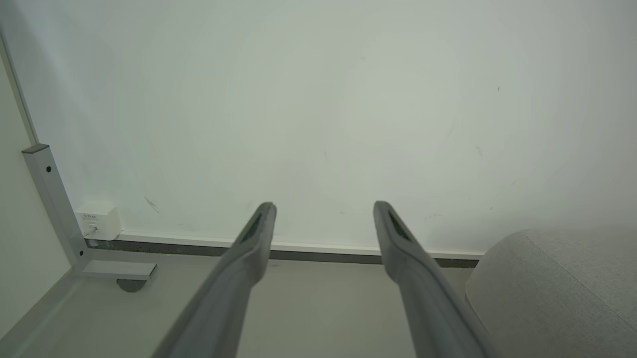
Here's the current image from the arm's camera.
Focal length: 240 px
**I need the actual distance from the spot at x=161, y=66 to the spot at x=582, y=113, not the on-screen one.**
1.090 m.

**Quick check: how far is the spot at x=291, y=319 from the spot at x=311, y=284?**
0.129 m.

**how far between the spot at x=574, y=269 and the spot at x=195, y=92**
0.853 m.

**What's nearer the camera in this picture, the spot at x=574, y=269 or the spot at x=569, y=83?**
The spot at x=574, y=269.

